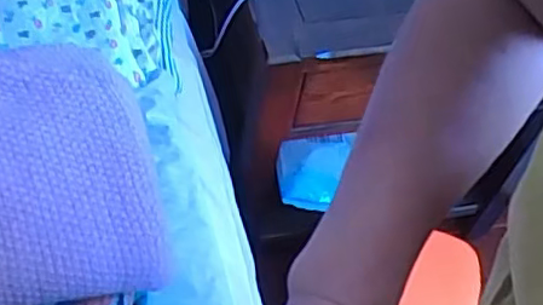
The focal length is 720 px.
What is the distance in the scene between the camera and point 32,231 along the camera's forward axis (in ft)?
1.784

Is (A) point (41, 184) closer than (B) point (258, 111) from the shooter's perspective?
Yes

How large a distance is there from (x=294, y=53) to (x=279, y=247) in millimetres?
507

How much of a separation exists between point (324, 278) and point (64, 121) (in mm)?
321

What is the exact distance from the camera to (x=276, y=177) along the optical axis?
1.295 meters

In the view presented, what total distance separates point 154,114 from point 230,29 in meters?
0.251

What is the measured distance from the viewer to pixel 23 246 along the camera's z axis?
53.9 cm

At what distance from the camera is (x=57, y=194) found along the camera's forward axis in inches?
22.04

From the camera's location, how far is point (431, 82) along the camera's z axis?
1.218 ft

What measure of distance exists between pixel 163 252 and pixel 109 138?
4.21 inches

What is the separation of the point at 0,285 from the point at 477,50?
0.385 m

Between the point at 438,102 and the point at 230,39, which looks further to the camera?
the point at 230,39

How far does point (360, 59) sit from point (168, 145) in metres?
0.305

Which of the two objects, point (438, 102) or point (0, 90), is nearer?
point (438, 102)

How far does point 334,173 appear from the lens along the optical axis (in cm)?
133.5

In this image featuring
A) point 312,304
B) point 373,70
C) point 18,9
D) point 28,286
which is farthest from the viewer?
point 373,70

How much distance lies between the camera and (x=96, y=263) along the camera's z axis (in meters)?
0.569

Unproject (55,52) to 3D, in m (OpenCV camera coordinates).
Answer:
(-0.197, -0.091, 0.639)

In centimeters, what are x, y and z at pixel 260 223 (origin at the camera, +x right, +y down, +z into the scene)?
(-2.1, 13.0, 132.6)

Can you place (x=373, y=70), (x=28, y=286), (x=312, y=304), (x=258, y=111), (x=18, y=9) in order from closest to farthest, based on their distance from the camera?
(x=312, y=304), (x=28, y=286), (x=18, y=9), (x=373, y=70), (x=258, y=111)

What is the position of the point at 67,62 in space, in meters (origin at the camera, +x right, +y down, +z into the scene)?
(-0.182, -0.080, 0.628)

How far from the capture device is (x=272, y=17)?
38.32 inches

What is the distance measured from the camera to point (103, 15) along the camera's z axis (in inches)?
33.79
